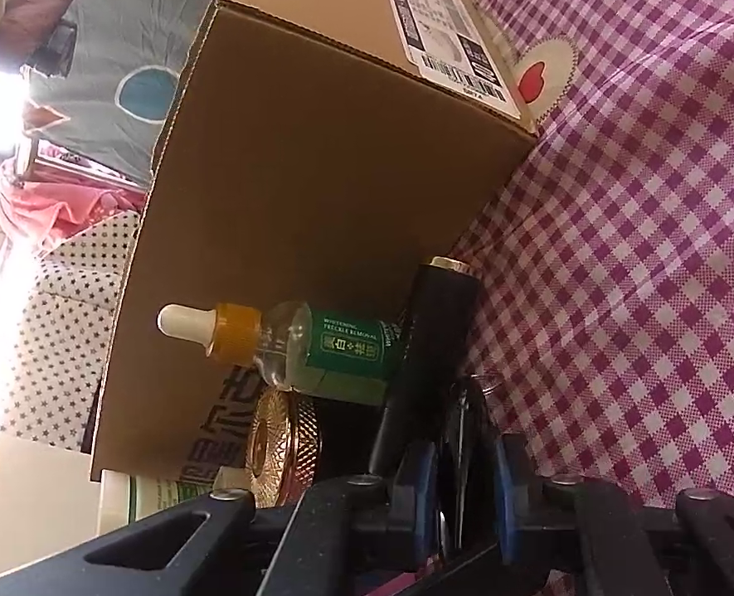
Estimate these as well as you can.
- Checking: how far is pixel <538, 304> from my camera right now?
- I'd estimate 18.8 cm.
- Range to pixel <510, 406>?
- Somewhere near 18.9 cm.
- Looking at this photo, what's the depth of pixel <381, 182>?
- Close to 21.0 cm.
